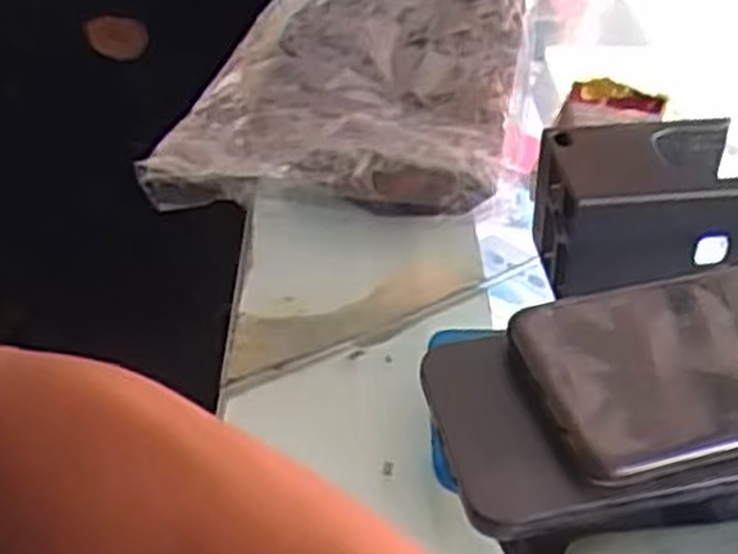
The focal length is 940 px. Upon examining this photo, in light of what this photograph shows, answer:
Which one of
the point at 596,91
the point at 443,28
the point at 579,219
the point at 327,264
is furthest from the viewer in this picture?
the point at 443,28

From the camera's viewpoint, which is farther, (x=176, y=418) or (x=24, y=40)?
(x=24, y=40)

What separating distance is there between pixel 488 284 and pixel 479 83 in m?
0.14

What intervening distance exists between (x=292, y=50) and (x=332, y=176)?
0.14m

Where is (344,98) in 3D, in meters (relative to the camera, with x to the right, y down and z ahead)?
(-0.012, -0.087, 0.466)

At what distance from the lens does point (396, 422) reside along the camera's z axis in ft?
1.06

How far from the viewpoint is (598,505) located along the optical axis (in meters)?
0.26

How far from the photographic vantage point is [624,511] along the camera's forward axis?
0.26 metres

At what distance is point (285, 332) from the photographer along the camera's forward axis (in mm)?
368

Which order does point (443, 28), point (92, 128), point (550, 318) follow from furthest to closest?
1. point (92, 128)
2. point (443, 28)
3. point (550, 318)

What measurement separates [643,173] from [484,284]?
0.252 feet

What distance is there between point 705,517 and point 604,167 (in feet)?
0.50

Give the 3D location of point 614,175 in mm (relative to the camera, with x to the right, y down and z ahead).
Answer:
(97, -40, 367)

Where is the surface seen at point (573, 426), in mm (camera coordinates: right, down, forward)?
(59, 43, 266)

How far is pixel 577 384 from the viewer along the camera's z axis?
27.6cm

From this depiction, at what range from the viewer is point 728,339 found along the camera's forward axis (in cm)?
28.8

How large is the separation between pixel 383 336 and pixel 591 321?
0.310ft

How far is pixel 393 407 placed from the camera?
0.33 m

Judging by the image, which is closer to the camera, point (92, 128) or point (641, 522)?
point (641, 522)

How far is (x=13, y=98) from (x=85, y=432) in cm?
89.8

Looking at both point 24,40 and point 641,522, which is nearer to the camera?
point 641,522

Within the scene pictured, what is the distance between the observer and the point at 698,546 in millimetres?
263

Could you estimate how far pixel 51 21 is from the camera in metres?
1.01
